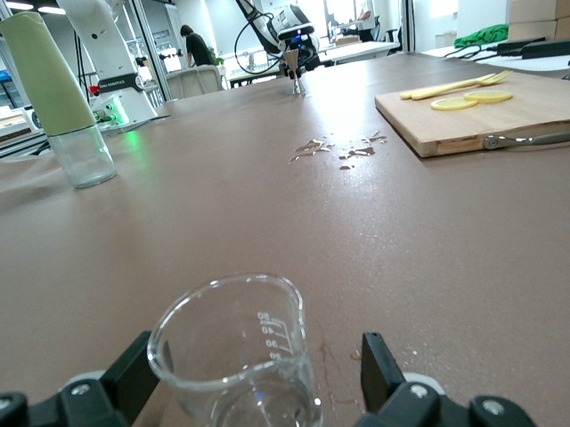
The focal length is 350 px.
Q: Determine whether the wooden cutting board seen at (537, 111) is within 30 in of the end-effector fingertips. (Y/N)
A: Y
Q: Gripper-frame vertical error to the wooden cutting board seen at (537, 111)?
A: 147 mm up
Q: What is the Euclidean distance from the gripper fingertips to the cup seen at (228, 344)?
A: ~20 mm
